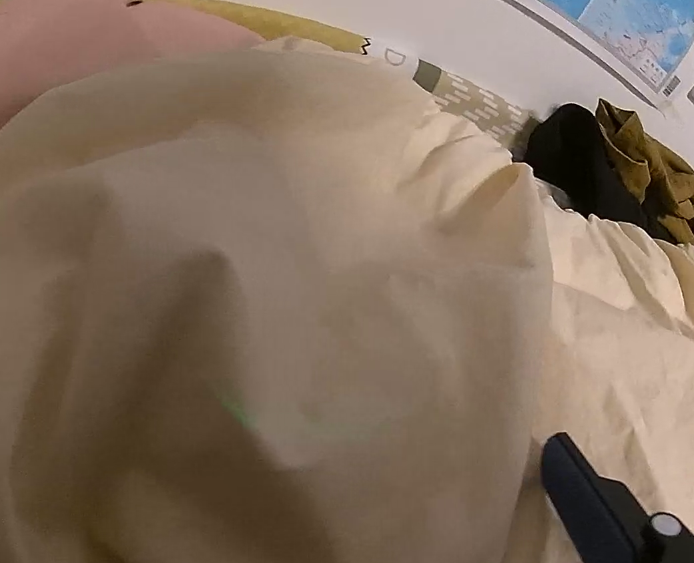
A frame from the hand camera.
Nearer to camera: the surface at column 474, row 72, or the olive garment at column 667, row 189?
olive garment at column 667, row 189
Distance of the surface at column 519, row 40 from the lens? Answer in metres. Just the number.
0.34
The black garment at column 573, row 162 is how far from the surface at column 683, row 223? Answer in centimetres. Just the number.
14
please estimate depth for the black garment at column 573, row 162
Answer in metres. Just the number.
0.32
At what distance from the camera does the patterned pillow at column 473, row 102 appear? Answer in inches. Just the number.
14
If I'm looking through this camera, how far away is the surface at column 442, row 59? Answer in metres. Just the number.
0.35
